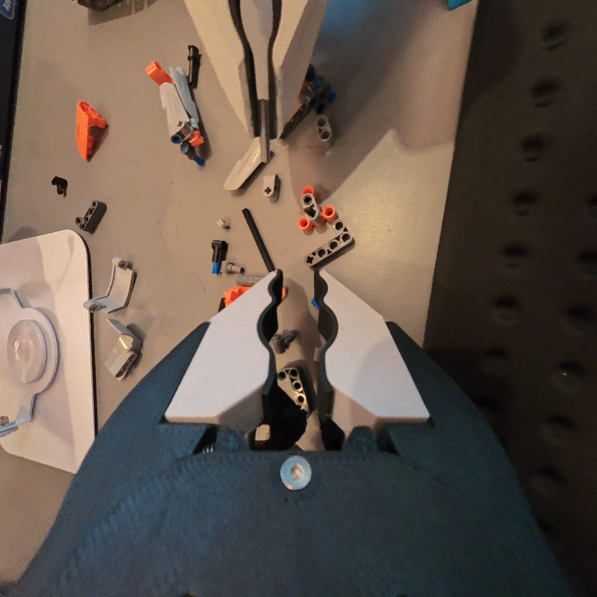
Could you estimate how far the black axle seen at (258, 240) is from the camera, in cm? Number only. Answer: 16.4
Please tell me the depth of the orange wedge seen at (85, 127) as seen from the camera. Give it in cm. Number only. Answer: 20.8
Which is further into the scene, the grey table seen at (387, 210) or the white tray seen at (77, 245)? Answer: white tray
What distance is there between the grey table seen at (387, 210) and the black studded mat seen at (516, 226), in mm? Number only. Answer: 58
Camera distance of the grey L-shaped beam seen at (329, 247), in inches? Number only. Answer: 5.7
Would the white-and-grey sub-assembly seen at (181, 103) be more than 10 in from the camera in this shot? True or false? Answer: False.
